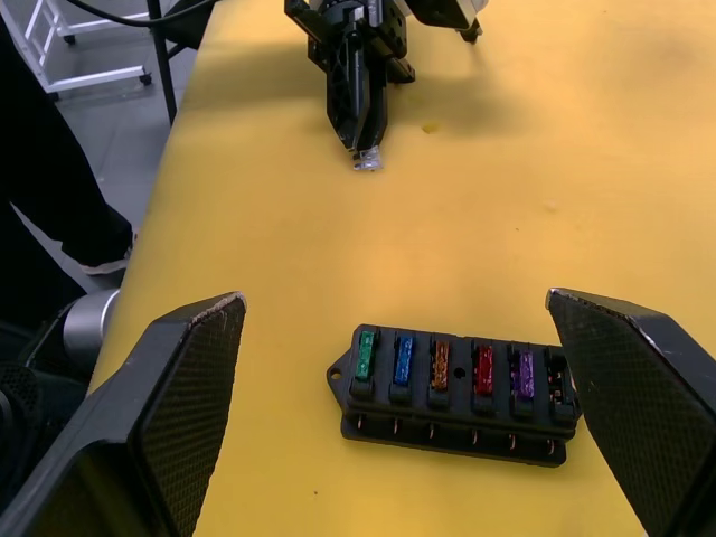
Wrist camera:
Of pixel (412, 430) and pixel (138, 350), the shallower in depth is pixel (138, 350).
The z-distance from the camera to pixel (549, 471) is 18 cm.
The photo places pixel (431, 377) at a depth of 17 cm.
